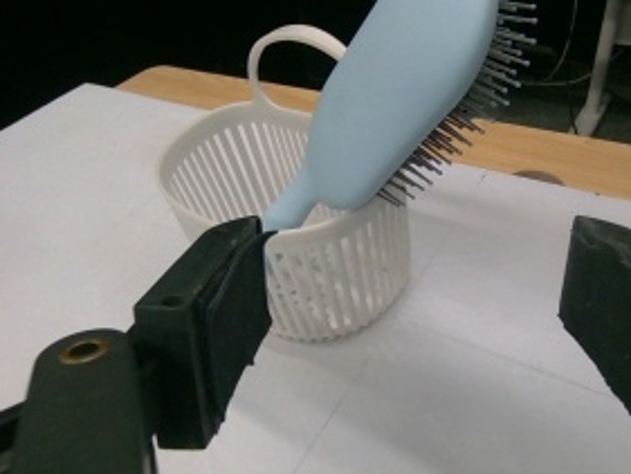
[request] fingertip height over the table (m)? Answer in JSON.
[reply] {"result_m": 0.144}
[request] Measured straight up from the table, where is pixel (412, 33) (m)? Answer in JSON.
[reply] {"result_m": 0.161}
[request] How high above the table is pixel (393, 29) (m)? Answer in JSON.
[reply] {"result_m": 0.159}
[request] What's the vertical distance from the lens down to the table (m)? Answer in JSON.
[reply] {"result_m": 0.227}
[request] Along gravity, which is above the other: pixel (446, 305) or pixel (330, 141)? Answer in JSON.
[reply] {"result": "pixel (330, 141)"}
